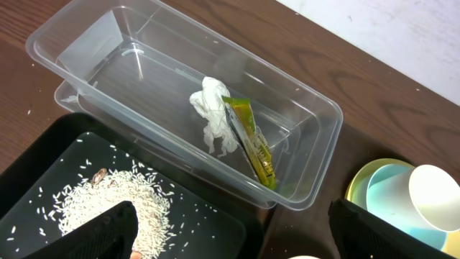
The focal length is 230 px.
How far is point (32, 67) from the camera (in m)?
0.32
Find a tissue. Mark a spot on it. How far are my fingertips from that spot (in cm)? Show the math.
Where the fingertips would meet: pixel (229, 212), depth: about 9.5 cm
Tissue: pixel (206, 101), depth: about 30.7 cm
Forward = object depth - fingertip depth = 30.7 - 9.5 = 21.2 cm
Right of the fingertips: about -3.2 cm
Down from the fingertips: about -7.1 cm
Distance = sqrt(forward^2 + right^2 + down^2) = sqrt(21.2^2 + (-3.2)^2 + (-7.1)^2) = 22.6 cm
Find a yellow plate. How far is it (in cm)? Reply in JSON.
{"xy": [371, 166], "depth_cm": 34.4}
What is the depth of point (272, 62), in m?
0.41
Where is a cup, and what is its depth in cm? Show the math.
Pixel: (414, 198)
Edge pixels: (413, 168), (413, 226)
Size in pixels = 226 - 168 = 58 px
True size: about 6.8 cm
Depth = focal length * true size / size in pixels = 230 * 6.8 / 58 = 27.0 cm
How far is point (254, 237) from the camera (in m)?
0.29
